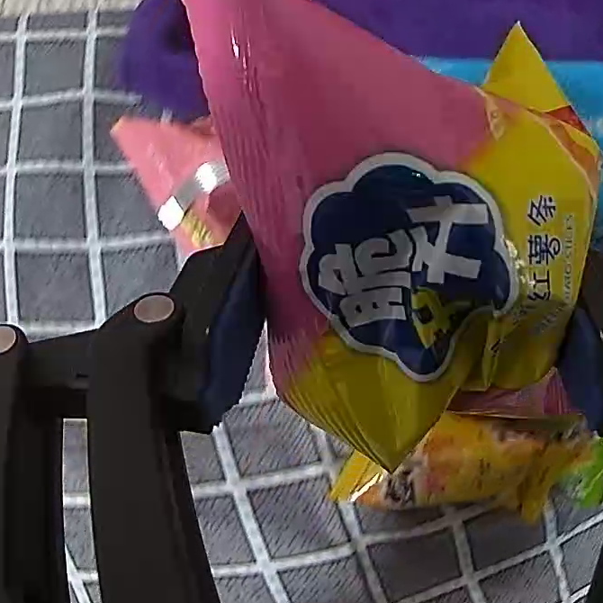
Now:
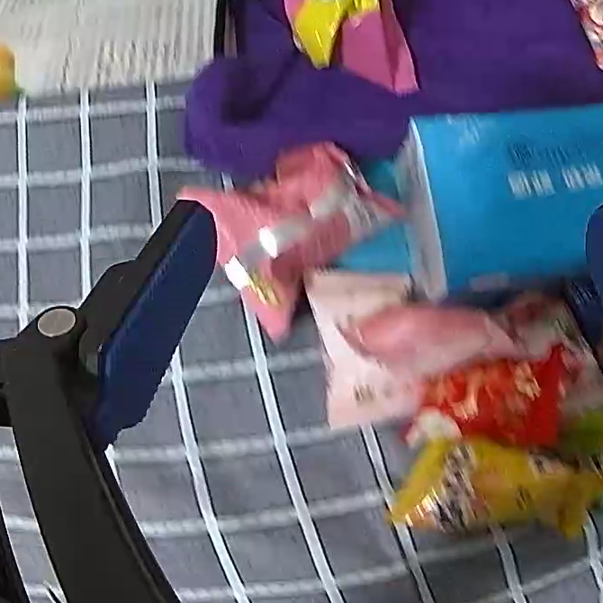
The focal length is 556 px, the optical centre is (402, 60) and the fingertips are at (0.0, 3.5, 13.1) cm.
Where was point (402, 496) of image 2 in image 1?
[346, 470]
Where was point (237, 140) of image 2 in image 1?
[179, 70]
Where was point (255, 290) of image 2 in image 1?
[187, 230]
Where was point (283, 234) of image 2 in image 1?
[224, 172]
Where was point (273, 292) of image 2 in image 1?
[208, 232]
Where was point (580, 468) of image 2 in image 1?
[542, 440]
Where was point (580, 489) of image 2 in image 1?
[544, 463]
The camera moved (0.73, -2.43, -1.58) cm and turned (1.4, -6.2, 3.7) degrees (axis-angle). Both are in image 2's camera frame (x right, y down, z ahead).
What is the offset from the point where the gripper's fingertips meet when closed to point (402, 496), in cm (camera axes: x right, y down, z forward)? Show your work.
In image 1: (346, 470)
Lens distortion: too large to triangulate
Depth ≈ 19.0 cm
Right of the camera ≈ 0.0 cm
Down from the camera ≈ 19.3 cm
Offset = (right, down, depth) - fingertips = (0.0, 19.3, 19.0) - (0.0, 3.5, 13.1) = (0.0, 15.8, 5.9) cm
Is that point where the fingertips would close? no
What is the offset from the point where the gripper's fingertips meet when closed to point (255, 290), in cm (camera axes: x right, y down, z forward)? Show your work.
In image 1: (187, 230)
Lens distortion: too large to triangulate
Depth ≈ 23.6 cm
Right of the camera ≈ -6.8 cm
Down from the camera ≈ 10.6 cm
Offset = (right, down, depth) - fingertips = (-6.8, 10.6, 23.6) - (0.0, 3.5, 13.1) = (-6.8, 7.1, 10.5) cm
Is that point where the fingertips would close? no
